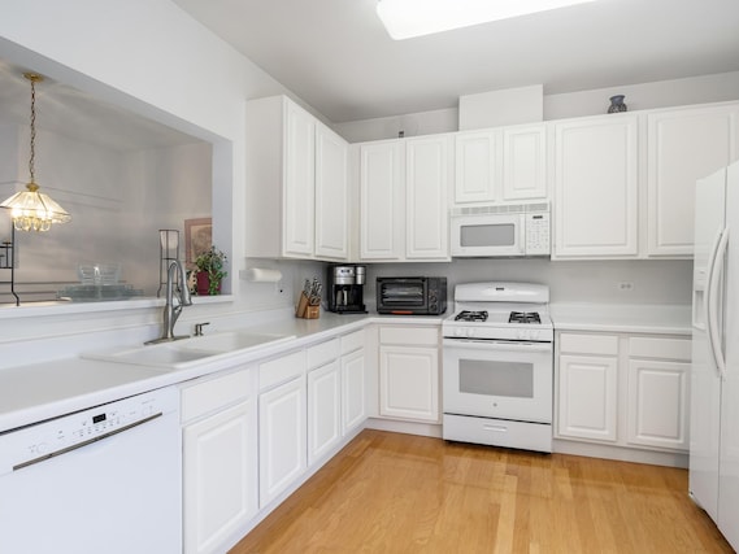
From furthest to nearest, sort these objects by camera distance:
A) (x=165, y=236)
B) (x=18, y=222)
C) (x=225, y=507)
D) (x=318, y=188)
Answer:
(x=18, y=222)
(x=318, y=188)
(x=165, y=236)
(x=225, y=507)

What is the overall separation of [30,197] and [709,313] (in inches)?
189

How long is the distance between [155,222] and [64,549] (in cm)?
403

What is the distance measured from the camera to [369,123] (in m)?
3.82

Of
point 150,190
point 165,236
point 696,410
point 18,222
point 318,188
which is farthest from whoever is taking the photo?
point 150,190

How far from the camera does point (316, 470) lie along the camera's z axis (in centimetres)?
255

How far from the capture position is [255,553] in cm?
182

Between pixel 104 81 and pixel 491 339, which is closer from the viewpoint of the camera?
pixel 104 81

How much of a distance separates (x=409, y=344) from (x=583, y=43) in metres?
2.27

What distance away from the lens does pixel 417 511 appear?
2.11m

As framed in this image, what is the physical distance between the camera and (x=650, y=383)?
251 cm

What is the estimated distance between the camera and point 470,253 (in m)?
3.13

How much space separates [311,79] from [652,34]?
2.19 m

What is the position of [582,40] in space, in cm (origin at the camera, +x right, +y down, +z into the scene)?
(129, -142, 243)

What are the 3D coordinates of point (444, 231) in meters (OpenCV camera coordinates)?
(0.60, -0.36, 3.23)

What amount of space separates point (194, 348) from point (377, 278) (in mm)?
1706

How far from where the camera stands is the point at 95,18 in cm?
179

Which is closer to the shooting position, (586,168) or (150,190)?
(586,168)

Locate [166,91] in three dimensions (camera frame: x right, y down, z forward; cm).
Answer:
(-102, -94, 211)

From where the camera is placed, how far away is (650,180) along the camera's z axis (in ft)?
8.87

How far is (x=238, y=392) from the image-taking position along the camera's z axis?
5.84 feet

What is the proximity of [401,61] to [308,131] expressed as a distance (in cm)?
78
